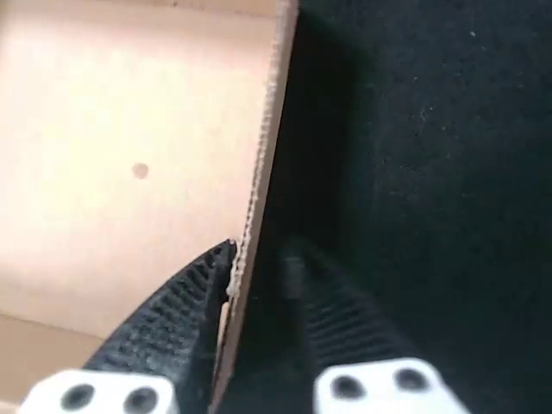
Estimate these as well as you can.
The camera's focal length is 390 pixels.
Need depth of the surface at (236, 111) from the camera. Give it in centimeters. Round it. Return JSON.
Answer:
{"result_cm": 16}
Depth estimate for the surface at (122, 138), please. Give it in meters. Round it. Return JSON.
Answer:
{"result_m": 0.17}
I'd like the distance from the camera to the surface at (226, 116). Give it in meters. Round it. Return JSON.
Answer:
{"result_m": 0.16}
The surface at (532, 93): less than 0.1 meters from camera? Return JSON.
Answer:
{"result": false}
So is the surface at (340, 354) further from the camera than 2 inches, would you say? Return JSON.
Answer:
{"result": true}
